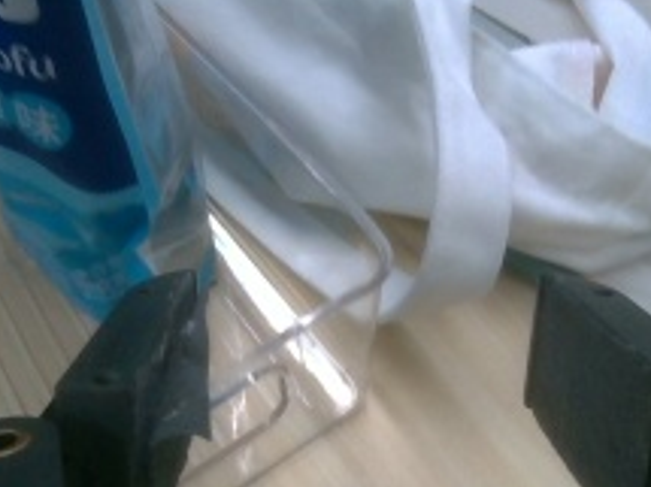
### How far off is the spot at (534,95) from whoever took this picture? Use cm. A rough figure will do. Digits only.
22

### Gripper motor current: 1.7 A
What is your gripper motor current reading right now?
My gripper motor current reads 1.7 A.

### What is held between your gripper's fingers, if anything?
Nothing that I can see

### From where this photo was taken, how far away is the tote bag near (601,137)? Use cm. A rough figure will do. Digits only.
21

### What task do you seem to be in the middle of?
I seem to be putting items into a container or taking them out, though one photo can't confirm which.

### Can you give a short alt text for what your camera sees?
A robot gripper's dark fingers above a wooden-looking surface with a clear plastic container, a blue package and white fabric.

